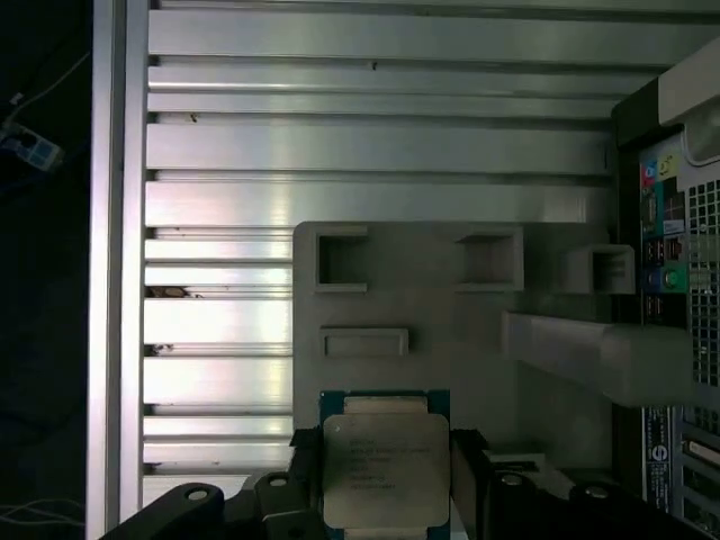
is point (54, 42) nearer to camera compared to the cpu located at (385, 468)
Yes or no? No.
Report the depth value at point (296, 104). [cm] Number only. 31
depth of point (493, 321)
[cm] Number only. 30
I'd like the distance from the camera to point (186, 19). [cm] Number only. 30
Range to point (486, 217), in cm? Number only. 31
